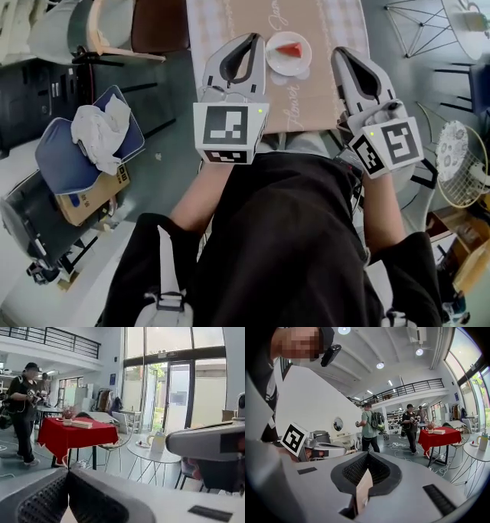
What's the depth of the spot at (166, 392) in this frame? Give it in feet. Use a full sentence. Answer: The photo places the spot at (166, 392) at a depth of 14 feet.
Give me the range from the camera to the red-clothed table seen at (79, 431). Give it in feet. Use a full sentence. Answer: From the viewpoint of this photo, the red-clothed table seen at (79, 431) is 4 feet away.
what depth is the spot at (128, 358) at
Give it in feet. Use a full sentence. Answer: The spot at (128, 358) sits 16 feet from the camera.
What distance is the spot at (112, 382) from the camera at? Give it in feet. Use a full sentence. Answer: The estimated depth of the spot at (112, 382) from the camera is 16 feet.
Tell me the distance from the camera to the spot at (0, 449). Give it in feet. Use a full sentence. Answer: The spot at (0, 449) lies at roughly 5 feet from the camera.
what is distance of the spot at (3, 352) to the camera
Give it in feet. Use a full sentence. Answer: The z-distance from the camera to the spot at (3, 352) is 8 feet.
